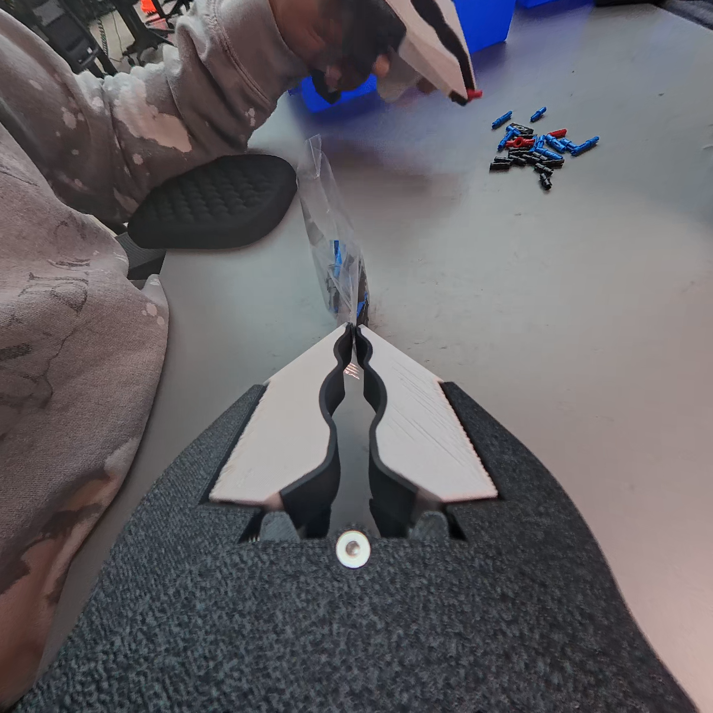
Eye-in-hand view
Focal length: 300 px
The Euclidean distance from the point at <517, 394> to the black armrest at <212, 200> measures 32.3 centimeters.
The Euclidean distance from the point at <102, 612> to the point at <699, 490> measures 21.1 centimeters.
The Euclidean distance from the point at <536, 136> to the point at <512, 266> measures 15.5 centimeters.
